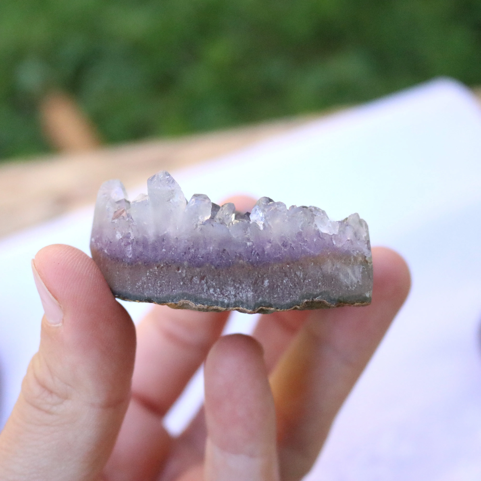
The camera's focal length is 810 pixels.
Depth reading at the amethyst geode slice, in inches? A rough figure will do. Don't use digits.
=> seven inches
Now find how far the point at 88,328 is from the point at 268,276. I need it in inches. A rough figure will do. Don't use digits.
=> two inches
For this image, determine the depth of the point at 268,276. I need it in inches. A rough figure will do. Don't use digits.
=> seven inches
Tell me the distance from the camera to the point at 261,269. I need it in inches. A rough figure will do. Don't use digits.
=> seven inches
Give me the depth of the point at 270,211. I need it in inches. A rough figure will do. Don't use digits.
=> seven inches
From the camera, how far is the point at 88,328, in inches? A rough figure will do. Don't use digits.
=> eight inches
